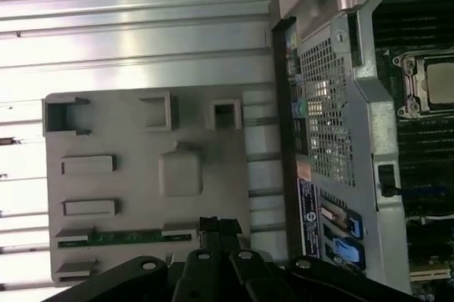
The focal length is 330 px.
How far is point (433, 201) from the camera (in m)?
0.351
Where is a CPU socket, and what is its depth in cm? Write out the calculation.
Location: (434, 72)
Endpoints: (429, 50), (434, 115)
Span in pixels = √((434 - 429)² + (115 - 50)²) = 65 px
Actual span ≈ 7.1 cm
Depth = focal length · actual span / span in pixels = 330 · 7.1 / 65 = 36.0 cm
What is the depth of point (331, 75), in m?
0.252
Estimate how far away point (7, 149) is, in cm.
36.3
